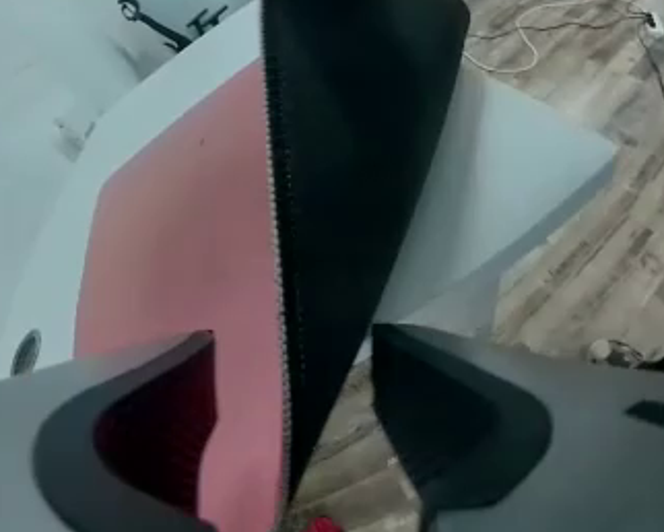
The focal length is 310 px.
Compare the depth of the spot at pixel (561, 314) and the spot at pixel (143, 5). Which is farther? the spot at pixel (143, 5)
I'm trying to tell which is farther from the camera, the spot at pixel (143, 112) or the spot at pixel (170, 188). the spot at pixel (143, 112)
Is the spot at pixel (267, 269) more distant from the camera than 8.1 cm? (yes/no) yes
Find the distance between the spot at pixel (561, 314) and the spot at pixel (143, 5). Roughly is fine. 323 cm
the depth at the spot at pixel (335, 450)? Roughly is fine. 82 cm
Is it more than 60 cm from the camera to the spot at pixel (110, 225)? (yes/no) no
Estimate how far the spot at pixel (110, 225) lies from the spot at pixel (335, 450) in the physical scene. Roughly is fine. 79 cm
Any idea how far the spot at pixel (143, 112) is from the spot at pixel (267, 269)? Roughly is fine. 53 cm
